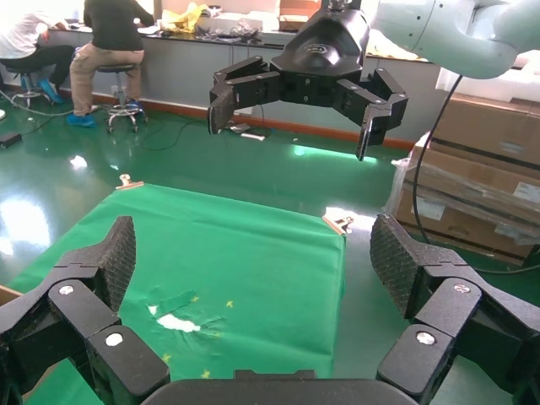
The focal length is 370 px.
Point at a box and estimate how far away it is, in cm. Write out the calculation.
Pixel: (524, 138)
Endpoints: (508, 170), (526, 103)
Size in the image = sqrt((526 - 508)**2 + (170 - 103)**2) = 69 px
Real size ~ 28.3 cm
Distance = focal length * real size / size in the image = 370 * 28.3 / 69 = 151.8 cm
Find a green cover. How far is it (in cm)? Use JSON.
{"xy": [241, 261], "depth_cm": 73.7}
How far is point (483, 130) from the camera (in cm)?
157.5
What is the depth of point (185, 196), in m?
0.930
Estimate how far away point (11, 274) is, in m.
1.807
